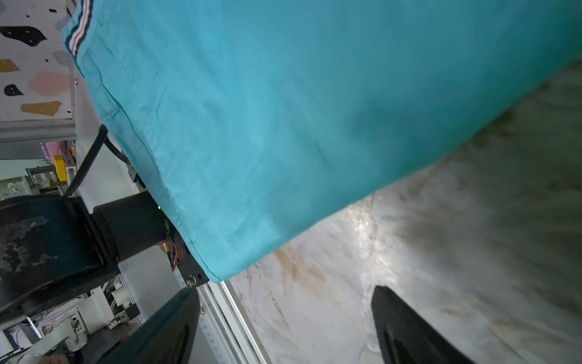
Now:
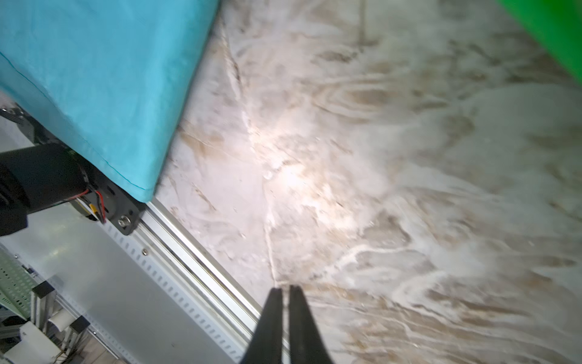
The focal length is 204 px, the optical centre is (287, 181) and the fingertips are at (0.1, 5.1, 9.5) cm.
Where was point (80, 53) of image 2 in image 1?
[194, 148]
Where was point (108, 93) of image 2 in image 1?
[213, 197]
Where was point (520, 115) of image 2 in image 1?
out of view
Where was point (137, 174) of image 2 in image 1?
[218, 269]
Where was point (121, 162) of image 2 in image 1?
[205, 253]
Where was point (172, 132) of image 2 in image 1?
[268, 252]
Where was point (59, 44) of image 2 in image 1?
[177, 132]
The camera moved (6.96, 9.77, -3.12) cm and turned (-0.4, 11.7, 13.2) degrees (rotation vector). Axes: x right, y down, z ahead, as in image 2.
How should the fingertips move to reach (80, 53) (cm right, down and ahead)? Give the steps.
Match in image 1: (194, 148)
Lens distortion: small
Corrected for the turn = (194, 148) rotated by (0.4, -11.7, -13.2) degrees = (132, 172)
Parallax in y = 172 − 53 = 119 px
Pixels from centre = 172 − 181 = -9 px
Depth = (focal length × move down − pixels from centre × move ahead) ÷ parallax = (204 × 9.77 − (-9) × (-3.12)) ÷ 119 = (1993.08 − 28.08) ÷ 119 = 1965 ÷ 119 = 16.5 cm
Right of the camera ≈ -16.8 cm
Down from the camera ≈ -9.6 cm
Offset = (right, down, depth) − fingertips = (-16.8, -9.6, 16.5) − (0.1, 5.1, 9.5) = (-16.9, -14.7, 7.0) cm
If I closed now, would that point be between the fingertips? no
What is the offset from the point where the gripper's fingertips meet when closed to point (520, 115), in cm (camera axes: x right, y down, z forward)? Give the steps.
Match in image 1: out of view, so can't triangulate
Depth ≈ 11.5 cm
Right of the camera ≈ 13.2 cm
Down from the camera ≈ -3.5 cm
Offset = (right, down, depth) − fingertips = (13.2, -3.5, 11.5) − (0.1, 5.1, 9.5) = (13.1, -8.6, 2.0) cm
If I closed now, would that point be between the fingertips? no
